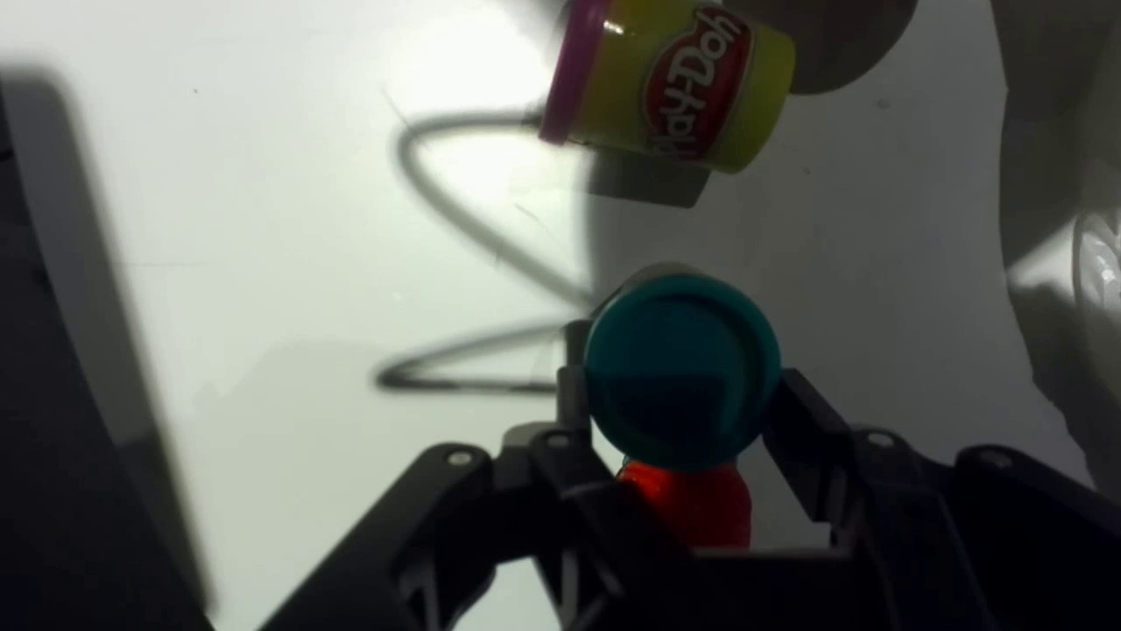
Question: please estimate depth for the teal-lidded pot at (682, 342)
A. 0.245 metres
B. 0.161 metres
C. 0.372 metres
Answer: B.

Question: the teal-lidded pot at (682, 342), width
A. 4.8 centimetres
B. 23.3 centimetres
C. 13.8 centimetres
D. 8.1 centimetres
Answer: A.

